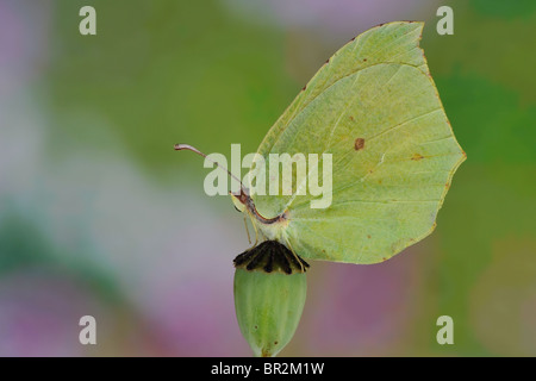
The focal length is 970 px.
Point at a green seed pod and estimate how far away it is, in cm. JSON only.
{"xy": [269, 295], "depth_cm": 12.1}
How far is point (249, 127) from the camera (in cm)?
16.2
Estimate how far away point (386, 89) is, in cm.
12.6
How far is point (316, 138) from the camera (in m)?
0.127
